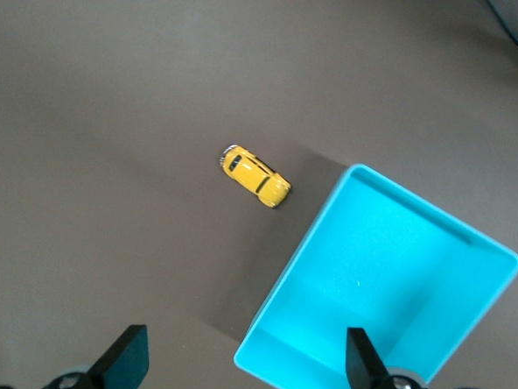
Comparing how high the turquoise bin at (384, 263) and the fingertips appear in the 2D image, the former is higher.
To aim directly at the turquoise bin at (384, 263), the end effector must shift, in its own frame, down.
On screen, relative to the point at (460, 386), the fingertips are higher.
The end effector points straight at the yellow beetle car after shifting 0.032 m left and 0.089 m up.
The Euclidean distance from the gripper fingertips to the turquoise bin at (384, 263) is 0.402 m.
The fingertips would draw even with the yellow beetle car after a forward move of 0.334 m.
